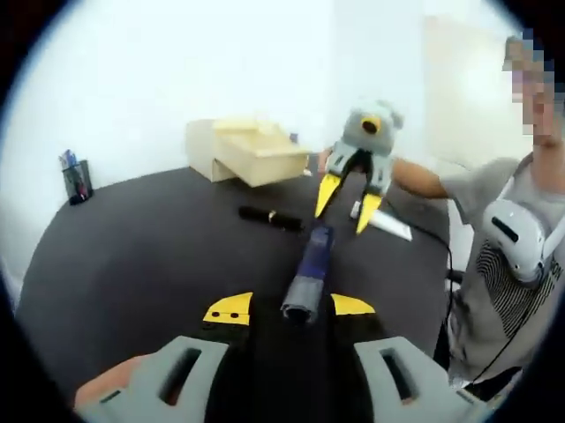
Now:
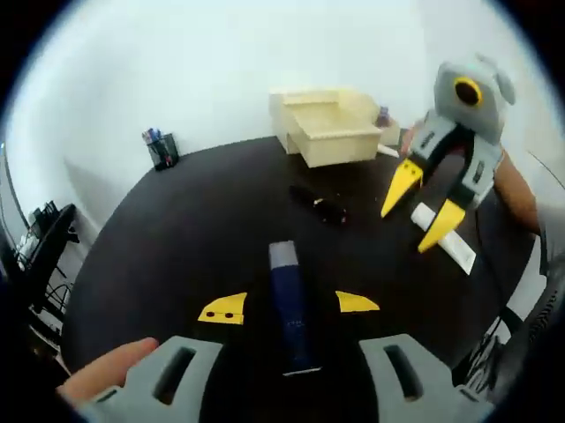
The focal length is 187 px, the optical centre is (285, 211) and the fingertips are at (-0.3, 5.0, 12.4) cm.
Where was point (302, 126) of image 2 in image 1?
[242, 147]
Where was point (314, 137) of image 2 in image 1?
[260, 155]
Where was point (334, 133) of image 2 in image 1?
[275, 152]
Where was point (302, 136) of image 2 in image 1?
[244, 157]
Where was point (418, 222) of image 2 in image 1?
[355, 215]
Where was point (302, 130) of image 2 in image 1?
[244, 151]
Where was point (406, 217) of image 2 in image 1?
[343, 215]
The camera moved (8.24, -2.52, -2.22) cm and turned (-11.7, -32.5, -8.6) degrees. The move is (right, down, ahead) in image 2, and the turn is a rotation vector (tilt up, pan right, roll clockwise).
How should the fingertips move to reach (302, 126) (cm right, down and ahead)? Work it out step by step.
Same point in image 1: (242, 147)
Lens distortion: small
With the camera's turn undone = (242, 147) rotated by (11.7, 32.5, 8.6) degrees = (368, 97)
Disparity in x = 368 - 302 = 66 px
Pixels from centre = 368 - 285 = 83 px
Depth = (focal length × move right - pixels from centre × move ahead) / disparity = (187 × 8.24 - 83 × (-2.22)) / 66 = (1540.88 - (-184.26)) / 66 = 1725.14 / 66 = 26.1 cm
Right of the camera ≈ 2.5 cm
Down from the camera ≈ -12.9 cm
Offset = (right, down, depth) - fingertips = (2.5, -12.9, 26.1) - (-0.3, 5.0, 12.4) = (2.8, -17.9, 13.7) cm
If I closed now, would that point be between the fingertips? no
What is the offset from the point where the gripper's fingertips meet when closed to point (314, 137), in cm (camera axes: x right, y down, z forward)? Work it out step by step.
Same point in image 1: (260, 155)
Lens distortion: small
With the camera's turn undone = (260, 155) rotated by (11.7, 32.5, 8.6) degrees = (390, 105)
Disparity in x = 390 - 314 = 76 px
Pixels from centre = 390 - 285 = 105 px
Depth = (focal length × move right - pixels from centre × move ahead) / disparity = (187 × 8.24 - 105 × (-2.22)) / 76 = (1540.88 - (-233.1)) / 76 = 1773.98 / 76 = 23.3 cm
Right of the camera ≈ 3.9 cm
Down from the camera ≈ -9.9 cm
Offset = (right, down, depth) - fingertips = (3.9, -9.9, 23.3) - (-0.3, 5.0, 12.4) = (4.2, -14.9, 10.9) cm
If I closed now, would that point be between the fingertips? no
